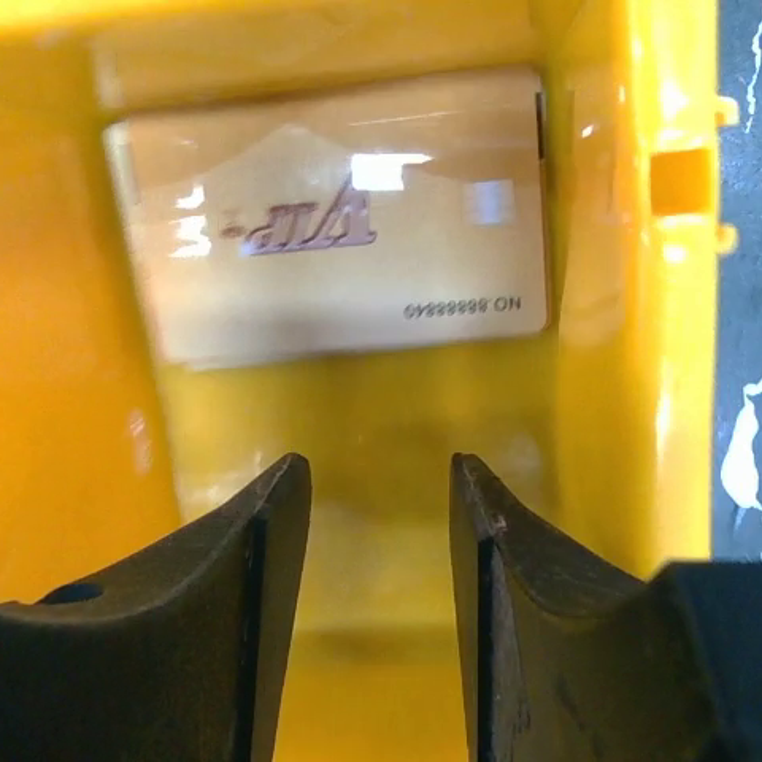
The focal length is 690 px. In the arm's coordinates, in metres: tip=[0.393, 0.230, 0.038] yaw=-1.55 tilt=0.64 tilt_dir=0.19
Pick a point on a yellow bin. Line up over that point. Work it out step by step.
Yellow bin: pixel (56, 445)
Spot straight below the gripper: (387, 441)
Offset right in the picture ≈ -0.056 m
Offset up in the picture ≈ 0.011 m
Picture right, in the arm's axes = (cos(yaw), sin(yaw)) = (cos(-1.55), sin(-1.55)) = (0.021, -1.000)
Picture up, in the arm's axes = (-sin(yaw), cos(yaw)) = (1.000, 0.021)
Move = offset right * picture right + offset up * picture up = -0.056 * (0.021, -1.000) + 0.011 * (1.000, 0.021) = (0.010, 0.056) m
Target = tip + move = (0.393, 0.230) + (0.010, 0.056) = (0.403, 0.286) m
Distance to move = sqrt(0.010^2 + 0.056^2) = 0.057 m
Lined up already (within 0.02 m)? 0.057 >= 0.02, so no
